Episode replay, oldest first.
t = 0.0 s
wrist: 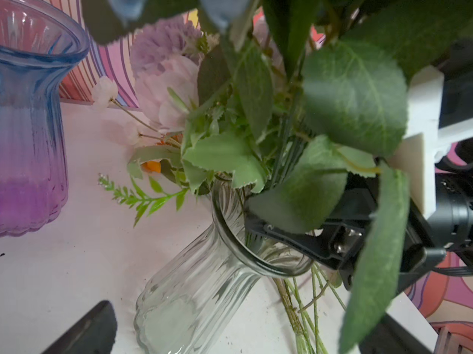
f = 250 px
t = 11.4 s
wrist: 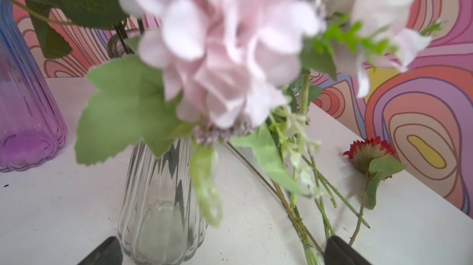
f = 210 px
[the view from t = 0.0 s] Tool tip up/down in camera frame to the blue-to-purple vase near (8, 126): up
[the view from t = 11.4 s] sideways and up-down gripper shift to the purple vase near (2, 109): 24.6 centimeters left, 0.1 centimeters up
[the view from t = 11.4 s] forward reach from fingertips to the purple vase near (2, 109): 16.3 centimeters
